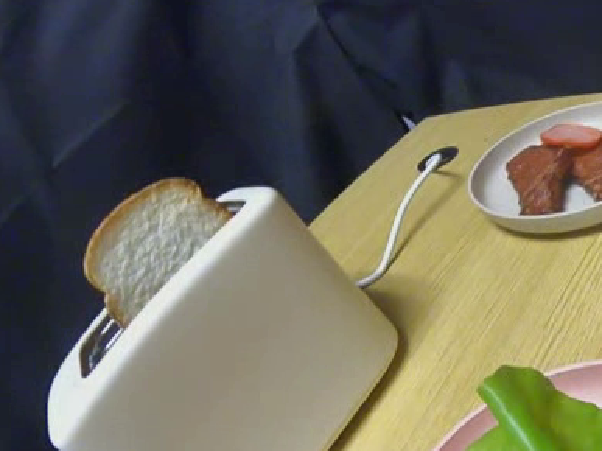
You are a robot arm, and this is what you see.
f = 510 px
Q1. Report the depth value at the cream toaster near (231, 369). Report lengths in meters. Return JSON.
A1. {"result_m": 0.289}

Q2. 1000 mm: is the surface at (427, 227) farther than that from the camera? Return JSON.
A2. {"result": false}

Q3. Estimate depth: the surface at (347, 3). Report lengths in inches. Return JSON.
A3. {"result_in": 38.6}

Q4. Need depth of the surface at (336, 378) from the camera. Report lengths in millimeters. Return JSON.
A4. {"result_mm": 325}

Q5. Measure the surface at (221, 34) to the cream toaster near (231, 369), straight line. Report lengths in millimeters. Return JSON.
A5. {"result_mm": 918}

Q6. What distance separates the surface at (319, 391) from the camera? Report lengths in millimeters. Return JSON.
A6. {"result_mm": 318}

